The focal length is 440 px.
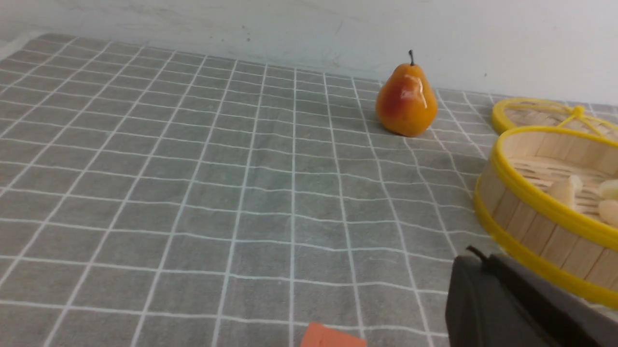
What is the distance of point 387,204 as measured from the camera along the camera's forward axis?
1.446 ft

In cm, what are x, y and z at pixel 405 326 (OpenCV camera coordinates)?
(6.6, 10.5, 31.0)

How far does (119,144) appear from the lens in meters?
0.454

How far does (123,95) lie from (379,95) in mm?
334

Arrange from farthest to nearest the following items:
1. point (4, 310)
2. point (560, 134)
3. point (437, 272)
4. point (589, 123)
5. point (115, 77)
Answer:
point (589, 123)
point (115, 77)
point (560, 134)
point (437, 272)
point (4, 310)

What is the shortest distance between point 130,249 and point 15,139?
0.204m

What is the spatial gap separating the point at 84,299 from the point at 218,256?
3.70 inches

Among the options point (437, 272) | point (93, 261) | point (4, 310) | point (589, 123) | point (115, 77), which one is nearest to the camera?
point (4, 310)

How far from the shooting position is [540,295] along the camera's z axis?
0.311ft

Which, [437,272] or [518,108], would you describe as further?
[518,108]

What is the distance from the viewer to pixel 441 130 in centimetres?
63.9

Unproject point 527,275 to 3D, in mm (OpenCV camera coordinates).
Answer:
(51, 23, 103)

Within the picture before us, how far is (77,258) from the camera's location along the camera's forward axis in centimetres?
31.5

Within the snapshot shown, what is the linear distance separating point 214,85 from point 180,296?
1.335 ft

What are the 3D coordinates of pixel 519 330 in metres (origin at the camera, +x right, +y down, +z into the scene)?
(0.040, 0.029, 0.085)

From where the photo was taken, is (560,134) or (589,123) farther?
(589,123)

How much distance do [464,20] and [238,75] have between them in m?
0.386

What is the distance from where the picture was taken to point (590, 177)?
1.651 ft

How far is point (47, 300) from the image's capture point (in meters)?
0.281

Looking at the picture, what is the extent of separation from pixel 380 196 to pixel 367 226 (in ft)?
0.186

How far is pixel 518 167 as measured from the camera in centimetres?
51.2

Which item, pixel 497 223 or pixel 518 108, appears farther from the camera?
pixel 518 108

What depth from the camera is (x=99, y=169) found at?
0.412m
